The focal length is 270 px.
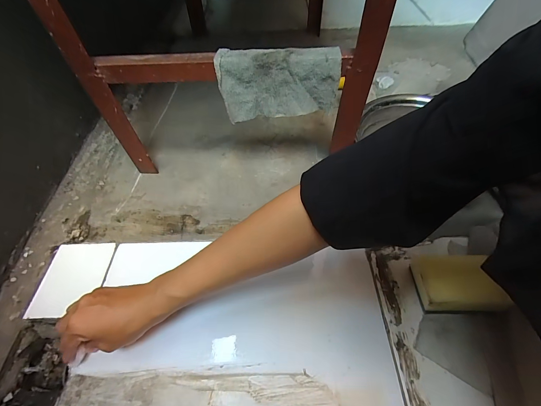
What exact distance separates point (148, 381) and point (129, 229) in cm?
23.5

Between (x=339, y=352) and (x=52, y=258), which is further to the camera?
(x=52, y=258)

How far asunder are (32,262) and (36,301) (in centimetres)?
9.2

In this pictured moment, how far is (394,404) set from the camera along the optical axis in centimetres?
30.6

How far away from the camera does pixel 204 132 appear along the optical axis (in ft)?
2.001

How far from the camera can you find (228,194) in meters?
0.503

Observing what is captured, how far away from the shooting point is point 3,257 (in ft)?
1.409

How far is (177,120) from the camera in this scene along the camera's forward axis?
2.110 ft

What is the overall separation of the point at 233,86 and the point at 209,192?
197mm

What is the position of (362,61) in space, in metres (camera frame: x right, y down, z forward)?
(0.121, -0.187, 0.362)

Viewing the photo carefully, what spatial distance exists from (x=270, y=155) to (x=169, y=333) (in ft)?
1.182

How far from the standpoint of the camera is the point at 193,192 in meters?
0.510

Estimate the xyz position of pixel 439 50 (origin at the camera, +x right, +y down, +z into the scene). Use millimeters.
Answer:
(477, -432, 776)

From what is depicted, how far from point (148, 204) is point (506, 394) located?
21.72 inches

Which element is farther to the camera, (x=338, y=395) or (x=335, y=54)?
(x=335, y=54)

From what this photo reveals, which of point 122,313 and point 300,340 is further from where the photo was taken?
point 300,340

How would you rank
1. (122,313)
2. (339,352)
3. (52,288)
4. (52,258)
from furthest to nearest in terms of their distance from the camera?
(52,258), (52,288), (339,352), (122,313)

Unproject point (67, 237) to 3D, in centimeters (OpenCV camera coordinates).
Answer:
(-35.5, 6.0, 47.7)

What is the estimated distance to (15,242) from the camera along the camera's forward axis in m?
0.455

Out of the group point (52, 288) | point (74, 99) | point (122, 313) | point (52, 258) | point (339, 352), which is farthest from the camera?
point (74, 99)

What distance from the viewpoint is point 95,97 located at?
0.410 meters

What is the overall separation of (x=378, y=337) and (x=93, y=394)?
1.150ft

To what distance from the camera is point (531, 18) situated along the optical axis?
358 mm
